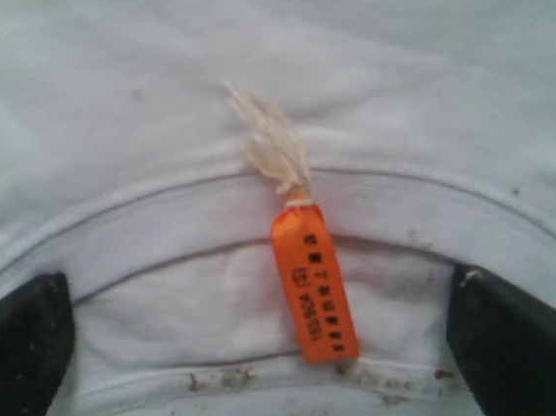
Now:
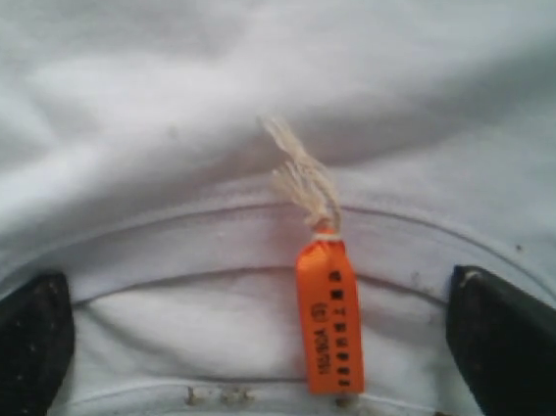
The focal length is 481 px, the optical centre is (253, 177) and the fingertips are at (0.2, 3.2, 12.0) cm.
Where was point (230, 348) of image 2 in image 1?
[228, 328]
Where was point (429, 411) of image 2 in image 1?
[430, 370]
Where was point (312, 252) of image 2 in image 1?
[285, 219]
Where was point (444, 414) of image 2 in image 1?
[446, 371]
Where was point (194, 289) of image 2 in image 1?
[188, 269]
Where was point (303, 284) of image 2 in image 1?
[280, 251]
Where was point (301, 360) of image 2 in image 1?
[294, 330]
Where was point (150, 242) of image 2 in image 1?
[136, 222]
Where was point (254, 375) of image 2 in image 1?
[254, 354]
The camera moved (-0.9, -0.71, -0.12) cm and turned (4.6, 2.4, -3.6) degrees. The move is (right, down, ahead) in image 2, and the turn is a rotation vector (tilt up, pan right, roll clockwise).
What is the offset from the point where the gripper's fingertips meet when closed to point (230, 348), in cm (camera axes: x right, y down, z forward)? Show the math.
Match in image 1: (228, 328)
Lens distortion: small
Corrected for the turn = (228, 328) rotated by (-4.6, -2.4, 3.6) degrees = (196, 370)
Parallax in x = 196 - 230 = -34 px
Pixels from centre = 196 - 253 = -57 px
Depth = (focal length * move right - pixels from centre * move ahead) / parallax = (481 * (-0.9) - (-57) * (-0.12)) / (-34) = (-432.9 - 6.84) / (-34) = -439.74 / (-34) = 12.9 cm
Right of the camera = (x - centre x) * depth / focal length = (230 - 253) * 12.9 / 481 = -0.6 cm
Down from the camera = (y - centre y) * depth / focal length = (348 - 177) * 12.9 / 481 = 4.6 cm
Offset = (right, down, depth) - fingertips = (-0.6, 4.6, 12.9) - (0.2, 3.2, 12.0) = (-0.8, 1.4, 0.9) cm
Is that point where the fingertips would close? maybe
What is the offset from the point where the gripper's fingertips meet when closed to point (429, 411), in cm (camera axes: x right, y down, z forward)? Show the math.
Match in image 1: (430, 370)
Lens distortion: small
Corrected for the turn = (430, 370) rotated by (-4.6, -2.4, 3.6) degrees = (400, 424)
Parallax in x = 400 - 429 = -29 px
Pixels from centre = 400 - 253 = 147 px
Depth = (focal length * move right - pixels from centre * move ahead) / parallax = (481 * (-0.9) - 147 * (-0.12)) / (-29) = (-432.9 - (-17.64)) / (-29) = -415.26 / (-29) = 14.3 cm
Right of the camera = (x - centre x) * depth / focal length = (429 - 253) * 14.3 / 481 = 5.2 cm
Down from the camera = (y - centre y) * depth / focal length = (411 - 177) * 14.3 / 481 = 7.0 cm
Offset = (right, down, depth) - fingertips = (5.2, 7.0, 14.3) - (0.2, 3.2, 12.0) = (5.0, 3.8, 2.3) cm
Is that point where the fingertips would close? no
